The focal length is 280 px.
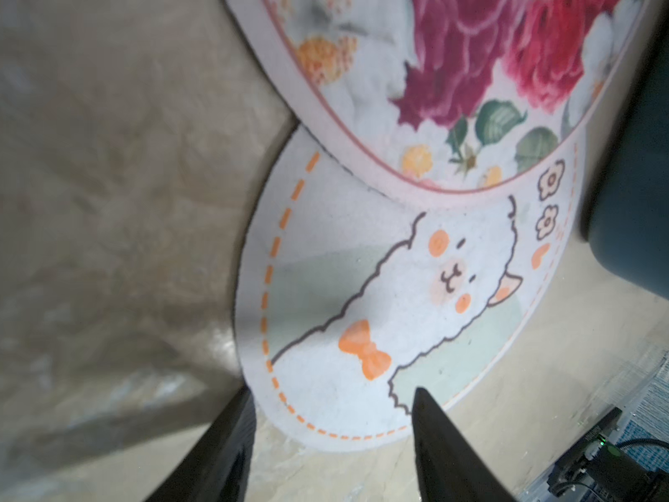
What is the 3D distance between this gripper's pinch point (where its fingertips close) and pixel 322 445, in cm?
3.2

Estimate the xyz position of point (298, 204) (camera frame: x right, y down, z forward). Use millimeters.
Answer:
(-9, -11, 70)

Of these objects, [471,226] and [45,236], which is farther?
[471,226]

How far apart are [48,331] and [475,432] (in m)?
0.224

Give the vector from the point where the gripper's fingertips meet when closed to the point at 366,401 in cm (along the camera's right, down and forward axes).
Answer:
(0.9, 0.9, 2.0)

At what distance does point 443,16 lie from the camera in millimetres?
65

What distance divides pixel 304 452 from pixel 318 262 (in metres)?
0.077

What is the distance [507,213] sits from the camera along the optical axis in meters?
0.108

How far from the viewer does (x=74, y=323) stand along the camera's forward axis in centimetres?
6.0

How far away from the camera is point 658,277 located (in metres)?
0.129

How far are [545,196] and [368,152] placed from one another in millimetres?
92

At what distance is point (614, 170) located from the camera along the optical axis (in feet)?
0.432

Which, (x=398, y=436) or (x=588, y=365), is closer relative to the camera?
(x=398, y=436)

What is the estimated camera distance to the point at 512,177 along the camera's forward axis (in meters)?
0.100

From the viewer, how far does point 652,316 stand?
0.296 m

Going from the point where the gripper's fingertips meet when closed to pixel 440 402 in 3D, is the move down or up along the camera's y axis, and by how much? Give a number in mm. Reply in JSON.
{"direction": "down", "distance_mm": 25}

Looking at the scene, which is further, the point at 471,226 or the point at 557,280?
the point at 557,280

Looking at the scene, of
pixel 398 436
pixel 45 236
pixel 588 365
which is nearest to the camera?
pixel 45 236

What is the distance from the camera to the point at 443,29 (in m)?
0.067

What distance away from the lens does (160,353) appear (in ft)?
0.224

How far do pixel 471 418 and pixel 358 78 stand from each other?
19.3cm

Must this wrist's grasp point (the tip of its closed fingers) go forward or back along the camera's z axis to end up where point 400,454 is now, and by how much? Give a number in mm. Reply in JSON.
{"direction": "forward", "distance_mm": 54}

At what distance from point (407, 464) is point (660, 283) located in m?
0.155

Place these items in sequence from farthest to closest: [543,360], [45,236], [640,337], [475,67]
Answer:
[640,337], [543,360], [475,67], [45,236]

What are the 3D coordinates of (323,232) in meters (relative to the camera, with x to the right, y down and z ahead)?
(-0.003, -0.005, 0.076)

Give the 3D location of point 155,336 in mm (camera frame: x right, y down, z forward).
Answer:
(-41, 18, 66)

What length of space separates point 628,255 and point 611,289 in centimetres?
8.7
